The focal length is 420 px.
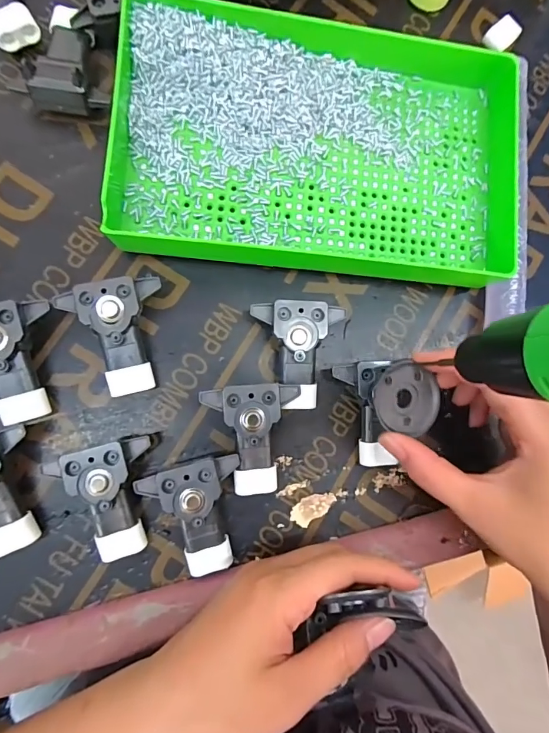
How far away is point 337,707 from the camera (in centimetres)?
21.5

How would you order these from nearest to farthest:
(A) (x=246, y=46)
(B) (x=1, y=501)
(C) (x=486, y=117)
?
1. (B) (x=1, y=501)
2. (A) (x=246, y=46)
3. (C) (x=486, y=117)

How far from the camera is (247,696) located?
0.182 metres

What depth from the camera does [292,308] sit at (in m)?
0.248

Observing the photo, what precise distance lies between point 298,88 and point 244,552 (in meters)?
0.290

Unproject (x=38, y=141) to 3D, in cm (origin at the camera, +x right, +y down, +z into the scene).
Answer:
(-14.6, -14.0, 26.7)

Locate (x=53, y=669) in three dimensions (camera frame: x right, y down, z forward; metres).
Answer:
(-0.119, 0.164, 0.233)

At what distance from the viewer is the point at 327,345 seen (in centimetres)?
27.5

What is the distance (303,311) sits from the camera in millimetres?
248

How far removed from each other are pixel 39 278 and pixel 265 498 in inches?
7.61

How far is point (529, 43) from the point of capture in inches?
12.23

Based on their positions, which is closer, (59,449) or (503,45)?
(59,449)

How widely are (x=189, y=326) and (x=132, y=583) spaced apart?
0.155 m

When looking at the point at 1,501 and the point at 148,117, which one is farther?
the point at 148,117

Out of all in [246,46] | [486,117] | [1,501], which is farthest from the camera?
[486,117]

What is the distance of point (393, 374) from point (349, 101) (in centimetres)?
18.2

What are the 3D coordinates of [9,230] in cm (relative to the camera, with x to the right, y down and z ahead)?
(-16.0, -8.2, 26.1)

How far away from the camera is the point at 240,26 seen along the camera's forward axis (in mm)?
255

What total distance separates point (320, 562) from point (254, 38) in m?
0.304

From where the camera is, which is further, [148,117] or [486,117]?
[486,117]

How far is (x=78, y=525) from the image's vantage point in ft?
0.823

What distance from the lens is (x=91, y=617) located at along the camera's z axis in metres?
0.241

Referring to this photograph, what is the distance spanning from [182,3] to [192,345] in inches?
7.91
